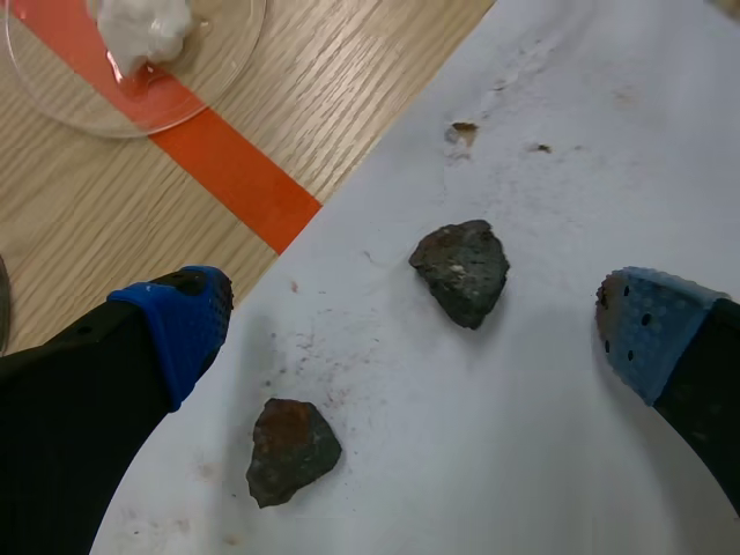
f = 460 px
Prompt: Find the depth of point column 211, row 59. Roughly is fine.
Response: 14 cm

Prompt: Find the depth of point column 142, row 421. Roughly is fine.
Response: 8 cm

Prompt: Find the depth of point column 490, row 501. Roughly is fine.
Response: 13 cm

Prompt: Find the depth of point column 182, row 479. Roughly is fine.
Response: 13 cm

Prompt: Find the depth of point column 378, row 386. Roughly is fine.
Response: 13 cm

Prompt: Find the depth of point column 376, row 503. Roughly is fine.
Response: 13 cm

